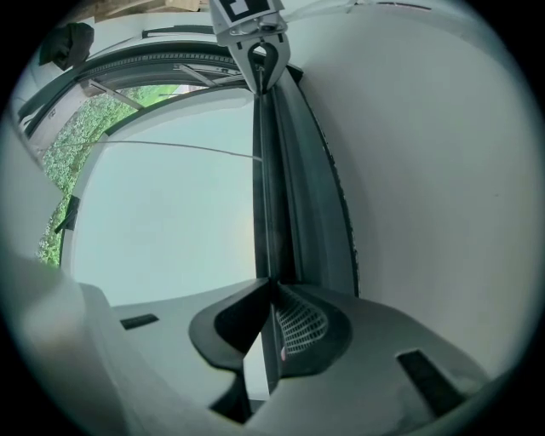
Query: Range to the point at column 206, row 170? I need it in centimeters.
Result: About 25.4 cm from the camera.
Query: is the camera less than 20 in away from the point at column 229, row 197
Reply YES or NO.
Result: YES
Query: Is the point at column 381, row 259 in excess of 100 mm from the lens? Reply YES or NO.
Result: YES
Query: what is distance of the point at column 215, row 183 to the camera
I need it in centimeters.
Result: Looks like 24.6 cm.
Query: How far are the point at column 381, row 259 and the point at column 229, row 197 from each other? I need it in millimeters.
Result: Around 272 mm, point to point.
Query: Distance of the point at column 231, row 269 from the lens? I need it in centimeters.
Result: The depth is 20.4 cm.
